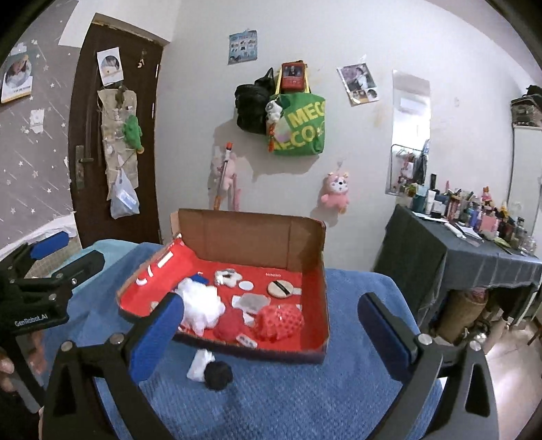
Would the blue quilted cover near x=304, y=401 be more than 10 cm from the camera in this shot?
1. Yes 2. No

1. Yes

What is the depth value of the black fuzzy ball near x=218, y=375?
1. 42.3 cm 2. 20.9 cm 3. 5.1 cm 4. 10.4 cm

2. 20.9 cm

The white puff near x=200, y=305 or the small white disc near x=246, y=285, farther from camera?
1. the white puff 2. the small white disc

2. the small white disc

